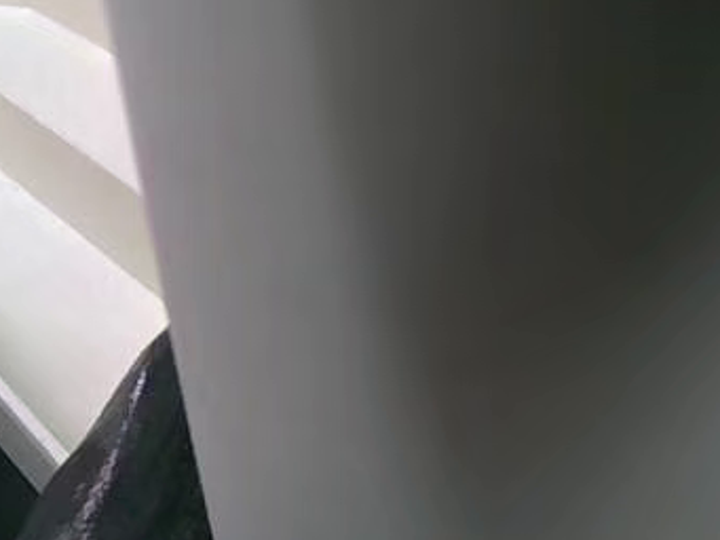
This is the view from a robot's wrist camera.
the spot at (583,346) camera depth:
5.3 centimetres
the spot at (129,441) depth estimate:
6.5 centimetres
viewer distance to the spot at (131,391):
6.9 centimetres
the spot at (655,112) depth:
4.5 centimetres
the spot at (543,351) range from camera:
5.4 centimetres
